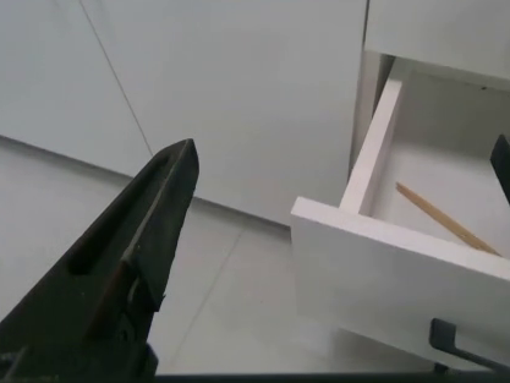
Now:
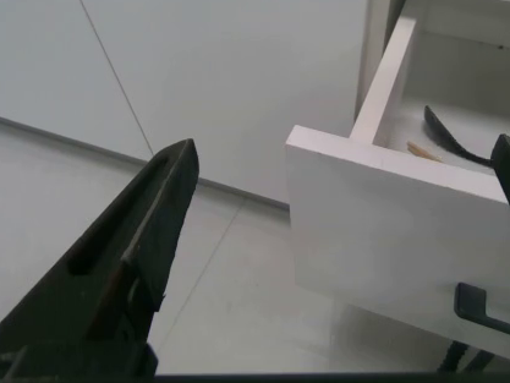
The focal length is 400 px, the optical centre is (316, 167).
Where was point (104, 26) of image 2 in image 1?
[124, 72]
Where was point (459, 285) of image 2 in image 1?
[433, 321]
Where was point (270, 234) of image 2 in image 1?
[273, 252]
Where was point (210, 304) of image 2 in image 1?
[218, 318]
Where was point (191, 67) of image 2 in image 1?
[202, 109]
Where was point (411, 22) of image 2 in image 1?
[398, 84]
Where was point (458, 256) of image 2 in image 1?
[432, 299]
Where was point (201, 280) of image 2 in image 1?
[209, 296]
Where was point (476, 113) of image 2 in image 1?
[458, 153]
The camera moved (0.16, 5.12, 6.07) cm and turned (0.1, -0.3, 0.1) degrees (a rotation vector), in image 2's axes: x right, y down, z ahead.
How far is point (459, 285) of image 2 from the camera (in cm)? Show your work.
Match in image 1: (433, 321)
Lens distortion: small
Without the rotation = (433, 321) rotated by (-0.1, 0.3, -0.1) degrees = (436, 322)
Shift in y = 322 - 285 = 37 px
Pixels from centre = 322 - 167 = 155 px
Depth = (focal length * move down - pixels from centre * move ahead) / shift = (400 * 5.12 - 155 * 6.07) / 37 = (2048 - 940.85) / 37 = 1107.15 / 37 = 29.9 cm
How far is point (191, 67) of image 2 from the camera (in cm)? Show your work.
Match in image 1: (202, 109)
Lens distortion: small
Without the rotation = (202, 109) rotated by (-0.1, 0.3, -0.1) degrees = (204, 110)
Shift in y = 110 - 67 = 43 px
Pixels from centre = 110 - 167 = -57 px
Depth = (focal length * move down - pixels from centre * move ahead) / shift = (400 * 5.12 - (-57) * 6.07) / 43 = (2048 - (-345.99)) / 43 = 2393.99 / 43 = 55.7 cm
